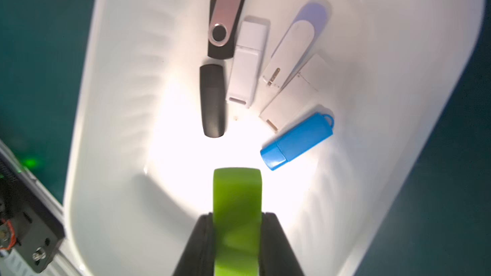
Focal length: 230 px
What's the end-to-end length of the blue usb flash drive at <313, 130>? In cm, please.
5.5
